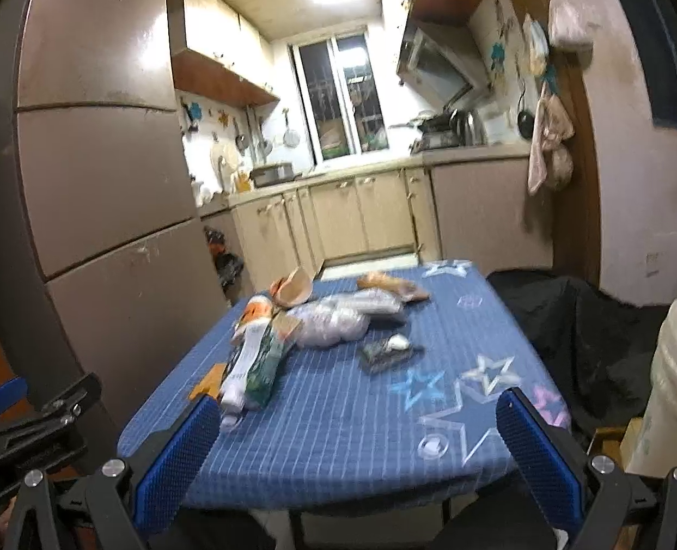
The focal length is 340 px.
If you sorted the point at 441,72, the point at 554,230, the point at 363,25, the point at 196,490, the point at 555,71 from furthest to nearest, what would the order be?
the point at 363,25 > the point at 441,72 > the point at 554,230 > the point at 555,71 > the point at 196,490

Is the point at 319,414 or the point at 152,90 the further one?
the point at 152,90

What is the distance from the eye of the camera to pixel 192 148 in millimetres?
1949

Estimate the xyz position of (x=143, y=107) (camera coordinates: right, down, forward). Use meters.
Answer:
(-0.530, -0.462, 0.703)

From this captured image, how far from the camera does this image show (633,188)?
32.13 inches

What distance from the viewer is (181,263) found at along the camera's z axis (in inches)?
32.94

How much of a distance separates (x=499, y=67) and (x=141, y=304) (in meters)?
1.823

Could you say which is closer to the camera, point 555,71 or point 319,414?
point 319,414

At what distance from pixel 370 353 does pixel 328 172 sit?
2.538m

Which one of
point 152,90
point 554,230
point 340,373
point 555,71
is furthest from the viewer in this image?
point 554,230

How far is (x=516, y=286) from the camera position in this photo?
1005 mm

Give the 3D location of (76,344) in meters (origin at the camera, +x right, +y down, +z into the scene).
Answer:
(-0.503, 0.117, 0.479)

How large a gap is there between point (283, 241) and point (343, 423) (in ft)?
5.371

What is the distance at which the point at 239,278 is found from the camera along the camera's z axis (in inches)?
56.03

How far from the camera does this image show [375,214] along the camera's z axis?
275.5 centimetres

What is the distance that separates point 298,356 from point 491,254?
1045 millimetres

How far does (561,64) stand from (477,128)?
2.130 feet

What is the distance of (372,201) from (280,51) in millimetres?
1822

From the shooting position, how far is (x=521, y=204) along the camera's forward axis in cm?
117.5

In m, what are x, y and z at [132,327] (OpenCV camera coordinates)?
(-0.458, 0.106, 0.628)

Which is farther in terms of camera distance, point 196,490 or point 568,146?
point 568,146

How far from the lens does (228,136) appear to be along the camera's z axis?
99.69 inches

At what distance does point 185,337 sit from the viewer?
0.805 metres
